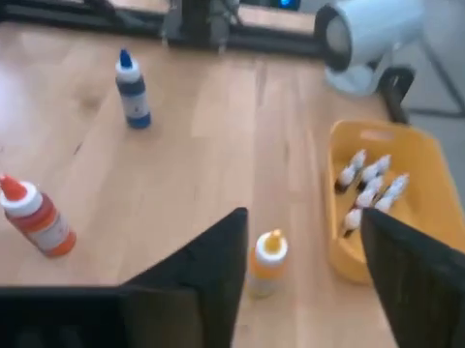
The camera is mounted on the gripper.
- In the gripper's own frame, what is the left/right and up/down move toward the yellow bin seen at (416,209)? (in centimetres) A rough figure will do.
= right 18, down 14
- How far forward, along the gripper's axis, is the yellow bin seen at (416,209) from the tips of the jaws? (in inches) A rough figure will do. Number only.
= 11
